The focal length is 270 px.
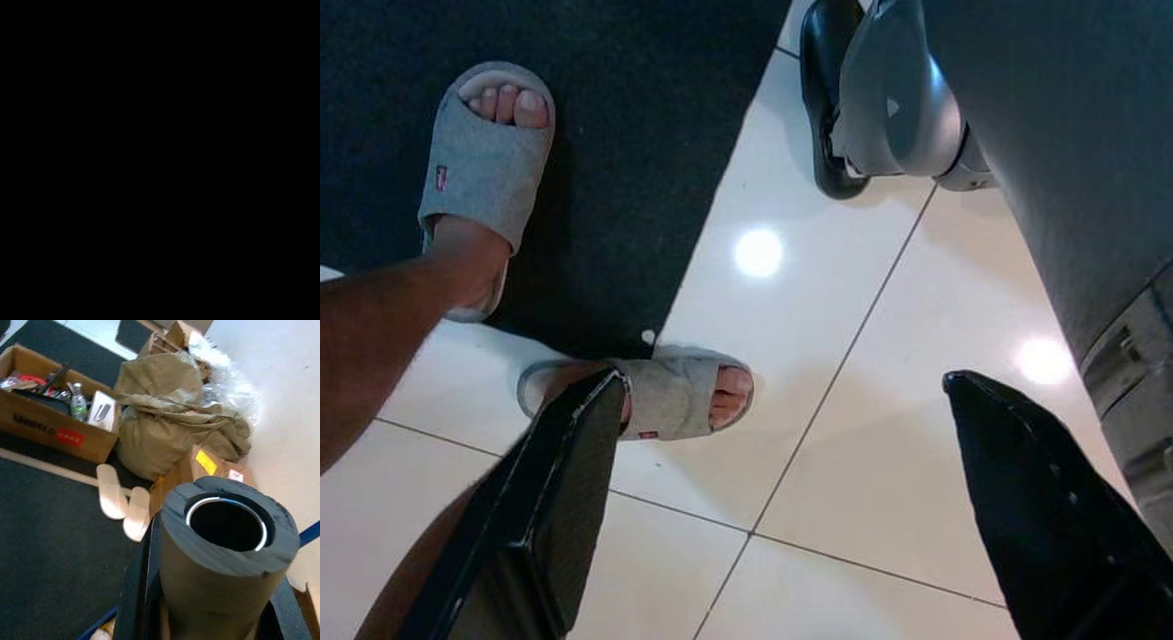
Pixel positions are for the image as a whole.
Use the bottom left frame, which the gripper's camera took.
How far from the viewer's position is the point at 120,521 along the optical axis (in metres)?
1.028

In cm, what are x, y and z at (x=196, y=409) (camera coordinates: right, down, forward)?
(14.5, -27.4, 102.9)

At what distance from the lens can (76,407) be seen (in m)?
1.136

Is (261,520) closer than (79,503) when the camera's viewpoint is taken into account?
Yes

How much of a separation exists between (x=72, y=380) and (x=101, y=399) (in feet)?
0.501

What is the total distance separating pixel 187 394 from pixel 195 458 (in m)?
0.294

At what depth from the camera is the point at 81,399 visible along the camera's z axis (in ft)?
3.803

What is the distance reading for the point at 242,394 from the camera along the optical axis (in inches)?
45.77

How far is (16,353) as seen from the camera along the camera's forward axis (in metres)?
1.115

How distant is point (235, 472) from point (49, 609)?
0.788 m

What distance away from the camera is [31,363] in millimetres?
1140

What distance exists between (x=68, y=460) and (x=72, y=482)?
10.9 cm

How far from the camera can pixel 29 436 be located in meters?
1.047

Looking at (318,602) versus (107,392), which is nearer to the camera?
(318,602)

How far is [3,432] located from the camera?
1030mm

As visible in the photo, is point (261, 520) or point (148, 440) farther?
point (148, 440)

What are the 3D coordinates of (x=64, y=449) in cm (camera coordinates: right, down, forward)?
(-38.2, -12.5, 108.5)

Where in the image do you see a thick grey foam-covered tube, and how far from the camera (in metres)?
(222, 567), 0.067 metres
